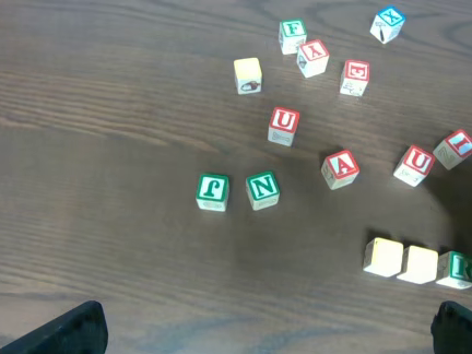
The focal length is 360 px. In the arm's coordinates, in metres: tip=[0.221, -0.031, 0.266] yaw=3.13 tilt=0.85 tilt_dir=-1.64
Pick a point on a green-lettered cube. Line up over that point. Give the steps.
Green-lettered cube: pixel (458, 268)
Going straight down, the gripper lands at: (246, 338)
Error right in the image ≈ 0.210 m
Error up in the image ≈ 0.066 m
Image right, in the arm's axes = (cos(yaw), sin(yaw)) = (cos(3.13), sin(3.13)) = (-1.000, 0.012)
Image up, in the arm's axes = (-sin(yaw), cos(yaw)) = (-0.012, -1.000)
Move = error right · image right + error up · image up = 0.210 · (-1.000, 0.012) + 0.066 · (-0.012, -1.000) = (-0.211, -0.063) m
Target = tip + move = (0.221, -0.031) + (-0.211, -0.063) = (0.010, -0.094) m
Distance to move = √((-0.211)² + (-0.063)²) = 0.220 m
Lined up before the move (within 0.02 m)? 0.220 ≥ 0.02, so no
